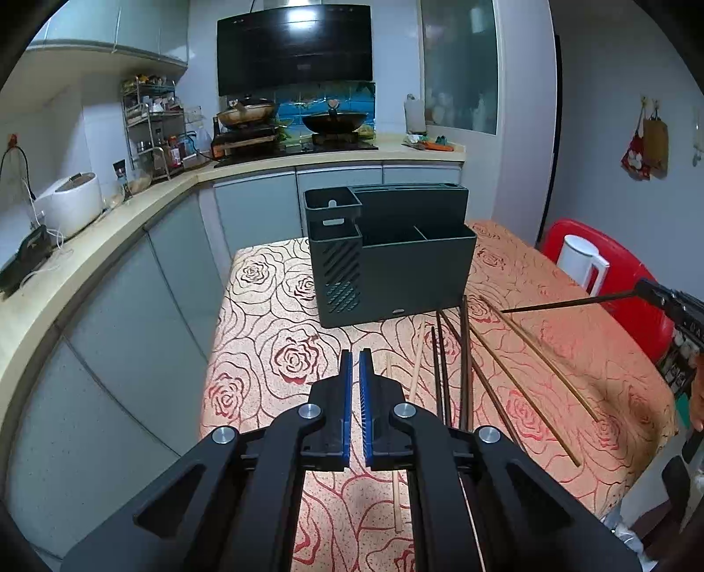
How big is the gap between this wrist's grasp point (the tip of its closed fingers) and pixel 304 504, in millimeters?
159

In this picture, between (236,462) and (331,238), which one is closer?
(236,462)

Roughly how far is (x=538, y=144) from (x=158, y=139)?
1.743 meters

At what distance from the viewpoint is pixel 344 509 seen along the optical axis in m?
0.174

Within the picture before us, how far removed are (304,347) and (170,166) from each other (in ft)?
4.253

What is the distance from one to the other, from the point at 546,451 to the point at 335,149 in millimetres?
1223

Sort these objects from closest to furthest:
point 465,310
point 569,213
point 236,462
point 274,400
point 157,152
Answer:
point 236,462, point 274,400, point 465,310, point 157,152, point 569,213

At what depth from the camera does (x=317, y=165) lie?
1033mm

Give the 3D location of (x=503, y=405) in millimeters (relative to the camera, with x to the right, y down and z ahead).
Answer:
(166, 124, 244)

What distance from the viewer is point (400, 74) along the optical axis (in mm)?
1231

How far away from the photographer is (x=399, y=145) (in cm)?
121.5

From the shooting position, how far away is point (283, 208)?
1111mm

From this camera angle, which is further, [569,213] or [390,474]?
[569,213]

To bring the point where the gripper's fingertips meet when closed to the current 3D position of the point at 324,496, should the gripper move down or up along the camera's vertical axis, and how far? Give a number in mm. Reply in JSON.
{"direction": "down", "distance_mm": 141}

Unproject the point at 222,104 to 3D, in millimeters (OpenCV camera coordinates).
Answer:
(-760, -1107, 1185)

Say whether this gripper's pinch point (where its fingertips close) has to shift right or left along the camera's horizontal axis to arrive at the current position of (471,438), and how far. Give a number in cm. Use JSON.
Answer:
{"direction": "right", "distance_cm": 3.5}

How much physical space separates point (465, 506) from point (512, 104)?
3.736 ft

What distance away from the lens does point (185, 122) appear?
117.0 cm

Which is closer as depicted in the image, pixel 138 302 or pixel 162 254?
pixel 138 302

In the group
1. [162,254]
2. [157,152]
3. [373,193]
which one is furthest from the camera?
[157,152]

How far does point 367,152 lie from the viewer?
1.026 metres

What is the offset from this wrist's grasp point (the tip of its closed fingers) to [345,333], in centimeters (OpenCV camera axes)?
(-0.7, 1.9, 21.8)

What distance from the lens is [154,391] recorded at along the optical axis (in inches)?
22.27

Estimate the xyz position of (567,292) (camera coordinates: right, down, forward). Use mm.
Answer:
(409, 2, 394)

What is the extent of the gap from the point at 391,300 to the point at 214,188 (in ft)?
3.348

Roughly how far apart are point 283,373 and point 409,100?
163.6cm

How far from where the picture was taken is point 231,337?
1.134 feet
